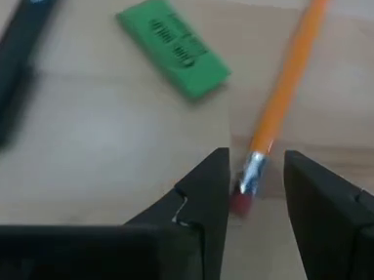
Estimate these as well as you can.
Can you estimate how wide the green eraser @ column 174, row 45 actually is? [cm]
About 1.9 cm.

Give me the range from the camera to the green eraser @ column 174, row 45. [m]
About 0.112 m.

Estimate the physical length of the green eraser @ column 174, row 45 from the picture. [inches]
About 1.6 in.

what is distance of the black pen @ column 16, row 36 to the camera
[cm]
About 10.1 cm.

